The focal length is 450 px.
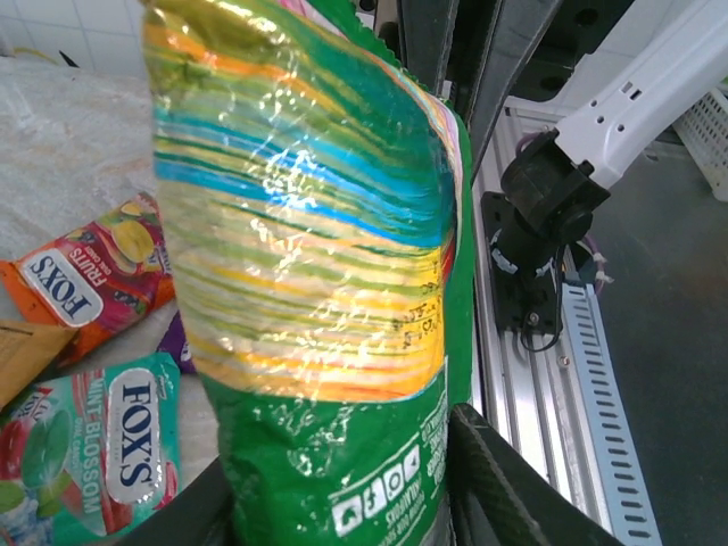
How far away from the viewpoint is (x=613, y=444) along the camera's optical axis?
15.86 inches

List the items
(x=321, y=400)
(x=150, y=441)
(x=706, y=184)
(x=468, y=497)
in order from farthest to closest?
(x=706, y=184), (x=150, y=441), (x=468, y=497), (x=321, y=400)

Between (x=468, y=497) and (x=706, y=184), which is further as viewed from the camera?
(x=706, y=184)

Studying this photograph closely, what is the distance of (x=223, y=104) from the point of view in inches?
2.04

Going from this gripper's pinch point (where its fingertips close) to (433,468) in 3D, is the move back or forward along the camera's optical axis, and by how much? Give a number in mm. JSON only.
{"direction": "back", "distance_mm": 22}

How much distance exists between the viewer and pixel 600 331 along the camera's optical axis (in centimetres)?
47.4

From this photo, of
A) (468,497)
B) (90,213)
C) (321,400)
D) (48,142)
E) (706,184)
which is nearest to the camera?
(321,400)

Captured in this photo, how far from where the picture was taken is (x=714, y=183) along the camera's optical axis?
64.7 cm

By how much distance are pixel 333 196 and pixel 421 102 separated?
0.027 m

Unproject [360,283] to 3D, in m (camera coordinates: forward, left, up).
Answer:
(0.063, 0.000, -0.001)

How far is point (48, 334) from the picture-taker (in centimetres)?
35.9

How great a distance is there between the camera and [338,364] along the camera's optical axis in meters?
0.061

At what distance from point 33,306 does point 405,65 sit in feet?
1.375

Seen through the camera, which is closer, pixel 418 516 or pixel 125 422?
pixel 418 516

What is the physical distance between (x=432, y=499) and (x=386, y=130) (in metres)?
0.059

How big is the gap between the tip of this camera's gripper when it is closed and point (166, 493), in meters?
0.282

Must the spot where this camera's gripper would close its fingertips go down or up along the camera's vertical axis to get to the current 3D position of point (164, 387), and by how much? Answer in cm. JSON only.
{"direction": "down", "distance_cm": 5.7}

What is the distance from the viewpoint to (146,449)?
31.9cm

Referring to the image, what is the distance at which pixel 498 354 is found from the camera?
44.2cm

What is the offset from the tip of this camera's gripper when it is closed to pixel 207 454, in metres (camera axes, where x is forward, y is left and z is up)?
(0.259, 0.125, -0.110)

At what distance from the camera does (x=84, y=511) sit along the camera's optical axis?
0.296 metres

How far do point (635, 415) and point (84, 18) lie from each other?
2.853 ft

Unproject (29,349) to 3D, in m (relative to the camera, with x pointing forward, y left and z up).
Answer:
(0.345, 0.261, -0.058)

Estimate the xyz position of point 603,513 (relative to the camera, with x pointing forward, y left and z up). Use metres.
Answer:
(0.366, -0.200, -0.198)

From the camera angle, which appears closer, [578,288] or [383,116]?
[383,116]

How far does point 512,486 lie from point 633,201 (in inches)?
26.47

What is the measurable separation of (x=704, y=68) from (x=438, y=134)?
0.374 metres
